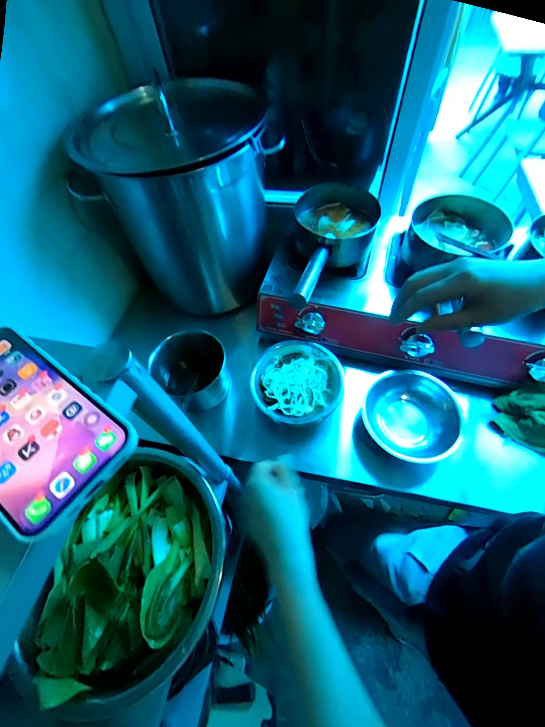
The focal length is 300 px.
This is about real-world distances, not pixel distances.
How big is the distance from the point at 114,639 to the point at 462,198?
3.133 feet

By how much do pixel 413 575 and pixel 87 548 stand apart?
0.447m

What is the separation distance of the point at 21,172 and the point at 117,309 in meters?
0.294

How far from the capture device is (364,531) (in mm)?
1123

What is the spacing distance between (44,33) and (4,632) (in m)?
0.861

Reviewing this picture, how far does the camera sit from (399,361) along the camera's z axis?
0.665m

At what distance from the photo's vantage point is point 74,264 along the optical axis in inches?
25.47

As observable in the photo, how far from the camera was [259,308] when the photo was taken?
700 mm

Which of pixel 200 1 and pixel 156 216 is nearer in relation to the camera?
pixel 156 216

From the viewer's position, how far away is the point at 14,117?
515 millimetres

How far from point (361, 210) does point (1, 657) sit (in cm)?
84.2

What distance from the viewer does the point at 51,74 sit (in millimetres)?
561

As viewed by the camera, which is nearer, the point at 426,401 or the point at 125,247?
the point at 426,401

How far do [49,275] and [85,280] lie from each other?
65 mm

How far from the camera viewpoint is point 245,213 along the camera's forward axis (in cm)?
67.2

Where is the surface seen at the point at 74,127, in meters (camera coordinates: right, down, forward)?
(-0.333, -0.397, 0.512)

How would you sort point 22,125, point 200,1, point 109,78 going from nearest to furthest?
point 22,125, point 109,78, point 200,1

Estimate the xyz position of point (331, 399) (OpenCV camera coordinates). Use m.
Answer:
(0.122, 0.074, 0.633)

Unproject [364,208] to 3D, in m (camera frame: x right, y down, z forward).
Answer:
(0.215, -0.363, 0.714)

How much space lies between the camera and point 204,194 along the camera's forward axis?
1.911ft

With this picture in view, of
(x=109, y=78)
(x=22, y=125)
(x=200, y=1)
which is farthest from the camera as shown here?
(x=200, y=1)

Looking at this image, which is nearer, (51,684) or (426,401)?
(51,684)

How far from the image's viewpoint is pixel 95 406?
0.616ft
